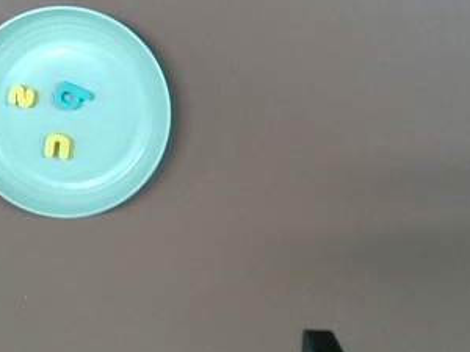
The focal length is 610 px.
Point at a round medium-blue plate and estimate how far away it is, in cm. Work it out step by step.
Position in the image: (113, 129)
Edges: (64, 7), (64, 216)
Size in pixels = 216 − 7 = 209 px
True size ≈ 19.9 cm
Depth = focal length × true size / size in pixels = 610 × 19.9 / 209 = 58.1 cm
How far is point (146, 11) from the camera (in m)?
0.577
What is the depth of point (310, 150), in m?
0.594
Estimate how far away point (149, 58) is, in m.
0.560
